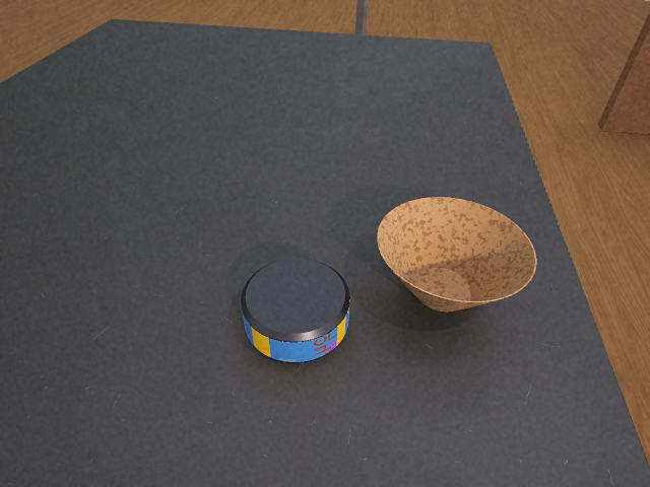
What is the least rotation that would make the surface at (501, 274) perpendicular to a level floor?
Approximately 34°.
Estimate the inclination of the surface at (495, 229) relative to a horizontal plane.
Approximately 57°.
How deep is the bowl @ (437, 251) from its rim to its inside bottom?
Approximately 2.1 inches.
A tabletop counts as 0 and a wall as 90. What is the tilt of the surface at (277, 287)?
Approximately 0°.
